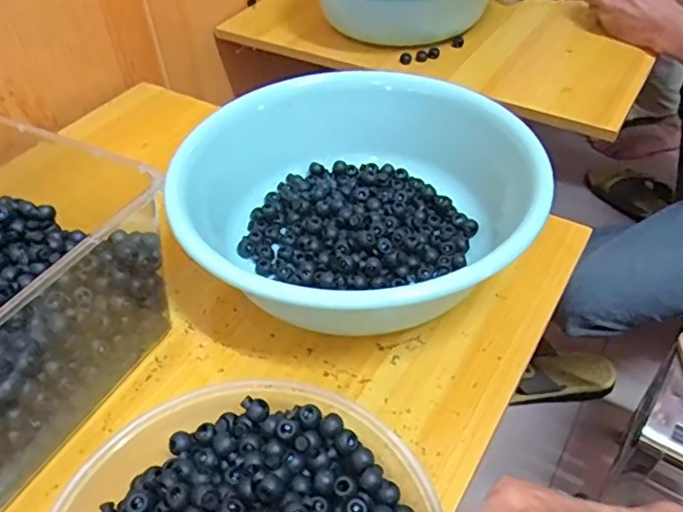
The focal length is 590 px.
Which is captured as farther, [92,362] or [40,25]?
[40,25]

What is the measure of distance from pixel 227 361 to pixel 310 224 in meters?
0.15

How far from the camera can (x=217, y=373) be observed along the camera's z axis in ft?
1.49

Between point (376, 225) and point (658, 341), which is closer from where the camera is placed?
point (376, 225)

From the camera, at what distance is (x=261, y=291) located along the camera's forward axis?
0.39m

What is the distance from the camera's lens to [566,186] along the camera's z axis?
1.30 metres

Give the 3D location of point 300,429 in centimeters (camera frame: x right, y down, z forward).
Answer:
(-2.6, 11.3, 38.2)

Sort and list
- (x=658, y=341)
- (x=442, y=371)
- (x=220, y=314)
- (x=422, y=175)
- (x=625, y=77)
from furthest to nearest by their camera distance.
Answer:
(x=658, y=341), (x=625, y=77), (x=422, y=175), (x=220, y=314), (x=442, y=371)

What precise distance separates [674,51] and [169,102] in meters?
0.64

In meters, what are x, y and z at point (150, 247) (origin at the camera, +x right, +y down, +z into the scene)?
(-0.138, -0.006, 0.426)

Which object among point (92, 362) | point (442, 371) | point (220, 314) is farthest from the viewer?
point (220, 314)

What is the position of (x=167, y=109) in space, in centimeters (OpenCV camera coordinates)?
(-21.6, -18.2, 72.9)

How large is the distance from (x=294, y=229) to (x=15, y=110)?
39.1 centimetres

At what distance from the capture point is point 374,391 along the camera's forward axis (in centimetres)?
43.6

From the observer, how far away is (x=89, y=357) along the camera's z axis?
0.40m

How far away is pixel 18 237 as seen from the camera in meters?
0.48

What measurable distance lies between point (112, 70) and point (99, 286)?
0.45 meters

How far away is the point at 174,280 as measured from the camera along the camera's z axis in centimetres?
51.8

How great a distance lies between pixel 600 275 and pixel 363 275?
0.38 metres

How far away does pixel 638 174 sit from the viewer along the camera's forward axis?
1.30 m

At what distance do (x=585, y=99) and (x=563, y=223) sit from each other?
0.42m

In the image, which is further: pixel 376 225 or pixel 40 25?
pixel 40 25

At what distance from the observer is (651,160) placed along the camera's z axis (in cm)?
133.8
